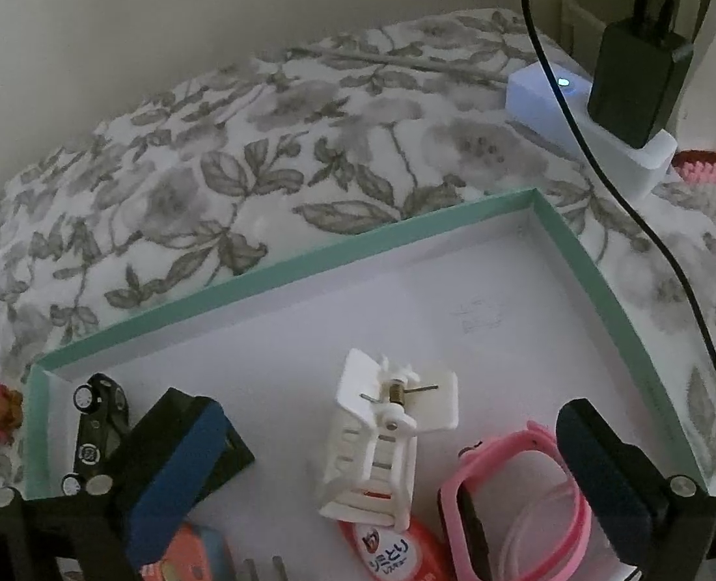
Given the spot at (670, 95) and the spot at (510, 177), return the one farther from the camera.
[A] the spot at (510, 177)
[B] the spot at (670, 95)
A
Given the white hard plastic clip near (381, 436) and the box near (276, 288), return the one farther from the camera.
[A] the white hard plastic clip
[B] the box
B
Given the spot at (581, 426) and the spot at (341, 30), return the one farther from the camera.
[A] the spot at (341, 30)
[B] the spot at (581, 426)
A
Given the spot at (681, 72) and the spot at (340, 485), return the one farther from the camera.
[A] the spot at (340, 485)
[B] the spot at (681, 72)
B
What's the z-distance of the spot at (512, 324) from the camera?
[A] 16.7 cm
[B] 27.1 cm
A
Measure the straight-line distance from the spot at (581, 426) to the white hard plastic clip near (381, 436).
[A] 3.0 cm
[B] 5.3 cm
B
